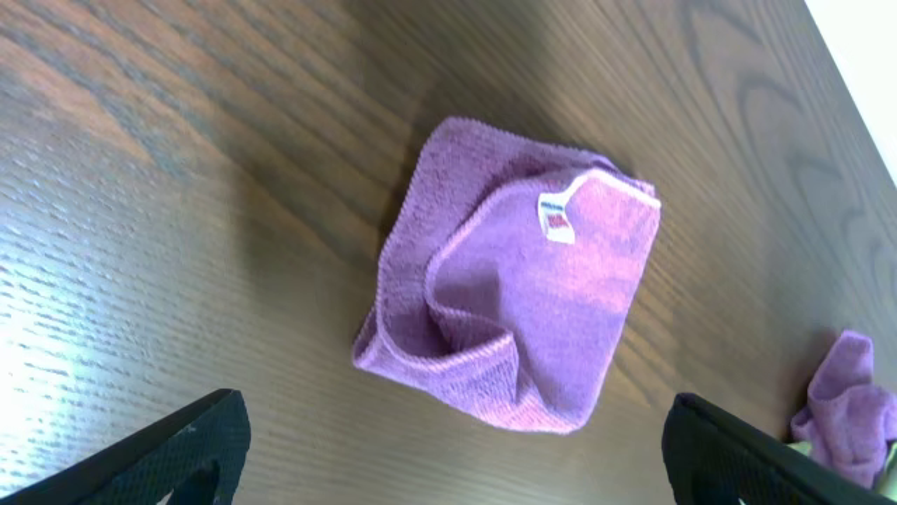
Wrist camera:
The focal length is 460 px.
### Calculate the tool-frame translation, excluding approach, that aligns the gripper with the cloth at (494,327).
right by 0.7 in / down by 1.7 in

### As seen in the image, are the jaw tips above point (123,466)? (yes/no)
yes

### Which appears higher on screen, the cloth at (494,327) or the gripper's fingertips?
the cloth at (494,327)

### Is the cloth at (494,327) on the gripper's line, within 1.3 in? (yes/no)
no

